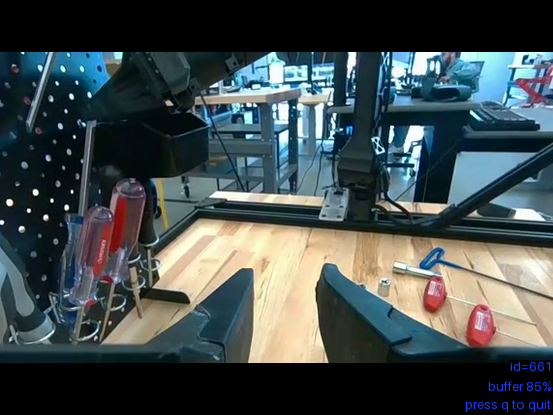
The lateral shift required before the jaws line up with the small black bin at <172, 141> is 9.2 cm left.
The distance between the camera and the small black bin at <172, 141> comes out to 29.1 cm.
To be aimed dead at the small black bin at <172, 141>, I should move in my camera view up.
